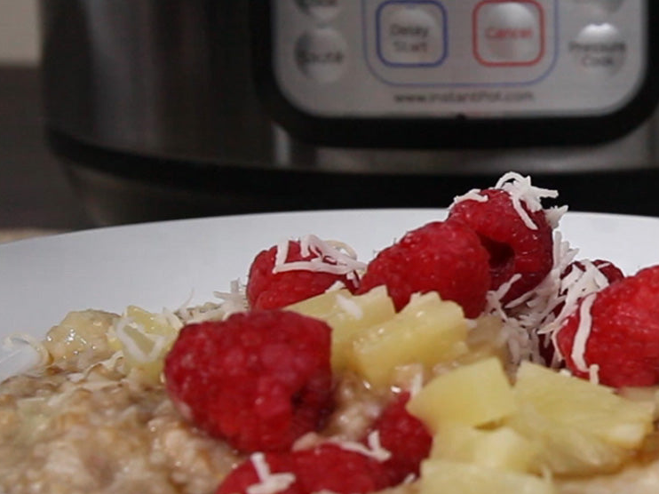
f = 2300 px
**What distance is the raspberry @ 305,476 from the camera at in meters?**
Roughly 0.432 m.

